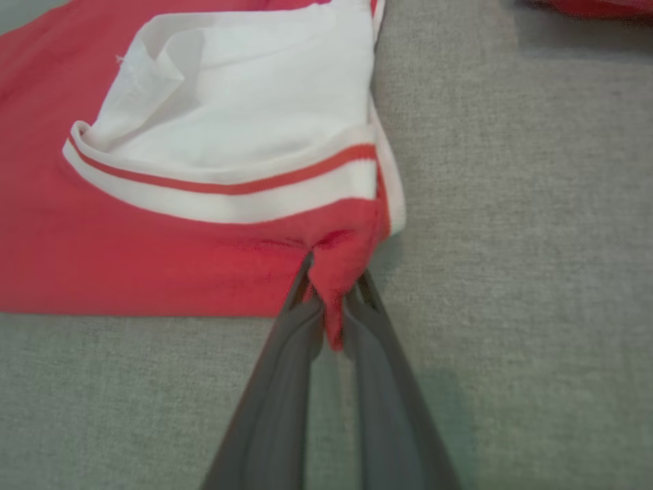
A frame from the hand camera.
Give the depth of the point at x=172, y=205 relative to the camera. About 0.127 m
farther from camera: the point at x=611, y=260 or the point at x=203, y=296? The point at x=203, y=296
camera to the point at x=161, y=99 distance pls About 0.144 m
